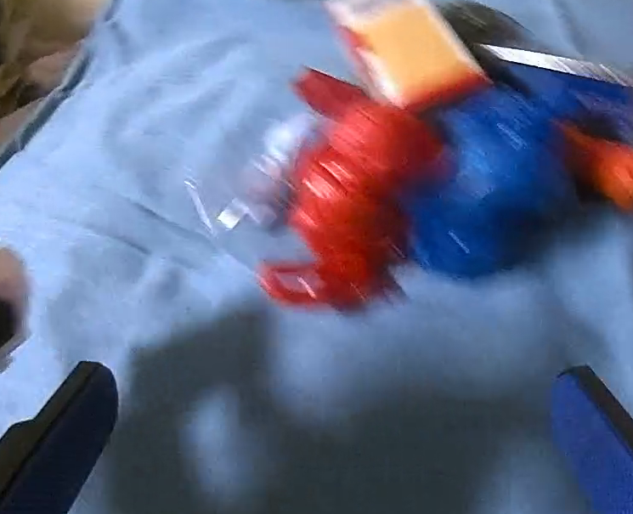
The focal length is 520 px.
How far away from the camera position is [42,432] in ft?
0.260

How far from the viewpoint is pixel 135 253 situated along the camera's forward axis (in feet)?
1.000

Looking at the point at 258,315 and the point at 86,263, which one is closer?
the point at 258,315

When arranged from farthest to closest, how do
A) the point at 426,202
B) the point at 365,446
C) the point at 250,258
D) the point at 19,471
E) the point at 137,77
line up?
1. the point at 137,77
2. the point at 250,258
3. the point at 426,202
4. the point at 365,446
5. the point at 19,471

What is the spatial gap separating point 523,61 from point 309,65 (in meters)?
0.210

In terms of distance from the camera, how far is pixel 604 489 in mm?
80

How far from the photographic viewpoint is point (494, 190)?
0.209m

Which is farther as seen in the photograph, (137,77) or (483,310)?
(137,77)

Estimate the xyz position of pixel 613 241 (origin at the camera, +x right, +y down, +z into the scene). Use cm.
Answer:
(14.4, -0.5, 22.5)

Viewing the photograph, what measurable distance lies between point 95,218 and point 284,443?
211 millimetres

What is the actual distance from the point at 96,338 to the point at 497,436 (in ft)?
0.675

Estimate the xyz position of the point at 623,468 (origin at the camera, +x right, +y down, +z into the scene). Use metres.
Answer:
(0.052, 0.038, 0.073)

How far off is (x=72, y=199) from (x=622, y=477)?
0.372m

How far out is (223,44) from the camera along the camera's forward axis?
480 mm

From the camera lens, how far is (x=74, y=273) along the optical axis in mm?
300

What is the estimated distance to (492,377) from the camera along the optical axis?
0.203m

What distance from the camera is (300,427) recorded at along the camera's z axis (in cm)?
21.1

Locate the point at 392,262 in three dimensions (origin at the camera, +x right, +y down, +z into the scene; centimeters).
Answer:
(3.6, 0.3, 24.9)

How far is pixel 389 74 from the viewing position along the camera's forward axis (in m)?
0.233

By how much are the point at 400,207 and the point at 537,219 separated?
0.258 feet

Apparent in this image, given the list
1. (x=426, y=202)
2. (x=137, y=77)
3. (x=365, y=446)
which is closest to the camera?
(x=365, y=446)

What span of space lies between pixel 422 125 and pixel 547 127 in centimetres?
5.9
